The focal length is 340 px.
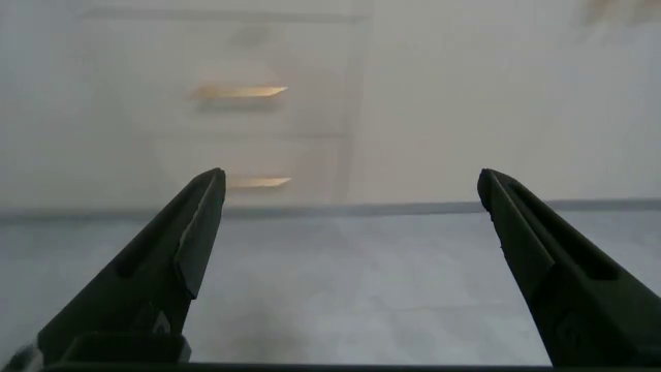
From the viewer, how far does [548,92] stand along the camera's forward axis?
2.391 ft

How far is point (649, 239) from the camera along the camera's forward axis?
3.254ft

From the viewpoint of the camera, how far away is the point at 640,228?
1.01m

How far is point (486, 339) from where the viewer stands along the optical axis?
2.480ft

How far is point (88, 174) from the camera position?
2.526ft

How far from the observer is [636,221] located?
1.03m

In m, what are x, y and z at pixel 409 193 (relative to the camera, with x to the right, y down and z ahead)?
(0.228, 0.026, 0.954)

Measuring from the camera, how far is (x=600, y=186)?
1.01m

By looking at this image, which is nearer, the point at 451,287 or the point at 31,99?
the point at 31,99

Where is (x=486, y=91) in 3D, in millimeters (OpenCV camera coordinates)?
(342, -202, 726)

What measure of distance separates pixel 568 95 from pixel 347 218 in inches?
23.36

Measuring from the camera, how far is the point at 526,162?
90.6 cm

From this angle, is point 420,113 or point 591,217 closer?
point 420,113

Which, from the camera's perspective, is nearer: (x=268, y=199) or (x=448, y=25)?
(x=448, y=25)

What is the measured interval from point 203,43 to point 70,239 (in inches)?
25.74

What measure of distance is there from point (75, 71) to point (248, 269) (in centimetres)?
52.9

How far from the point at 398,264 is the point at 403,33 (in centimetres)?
54.0

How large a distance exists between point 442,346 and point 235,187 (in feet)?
2.01

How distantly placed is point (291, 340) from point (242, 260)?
22.7cm

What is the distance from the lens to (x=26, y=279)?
2.583ft

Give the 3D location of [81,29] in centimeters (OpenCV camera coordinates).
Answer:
(-39.2, -24.6, 53.0)
